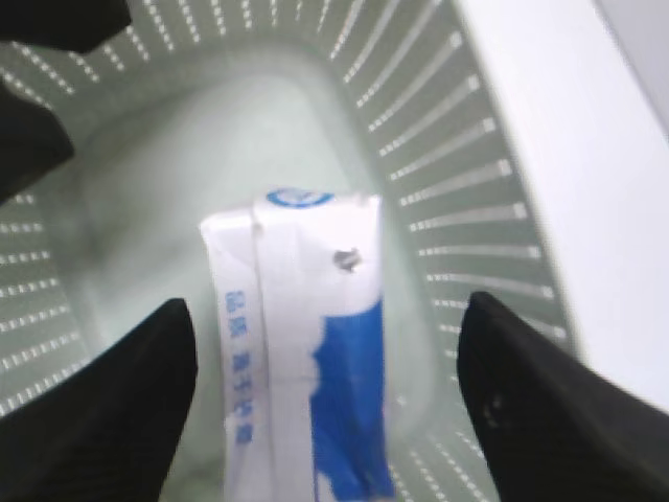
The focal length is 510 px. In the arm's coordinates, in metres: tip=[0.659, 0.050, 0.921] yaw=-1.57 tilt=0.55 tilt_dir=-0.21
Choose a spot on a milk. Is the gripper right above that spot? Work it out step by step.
Milk: pixel (298, 315)
Going straight down, the gripper lands at: (331, 339)
Gap right in the image ≈ -0.009 m
Gap up in the image ≈ 0.006 m
Image right, in the arm's axes = (cos(yaw), sin(yaw)) = (cos(-1.57), sin(-1.57)) = (0.001, -1.000)
Image up, in the arm's axes = (-sin(yaw), cos(yaw)) = (1.000, 0.001)
Move = gap right · image right + gap up · image up = -0.009 · (0.001, -1.000) + 0.006 · (1.000, 0.001) = (0.006, 0.009) m
Goal = tip + move = (0.659, 0.050) + (0.006, 0.009) = (0.665, 0.059) m
Distance to move = √(0.006² + 0.009²) = 0.011 m
Lined up (within 0.02 m)? 0.011 < 0.02, so yes
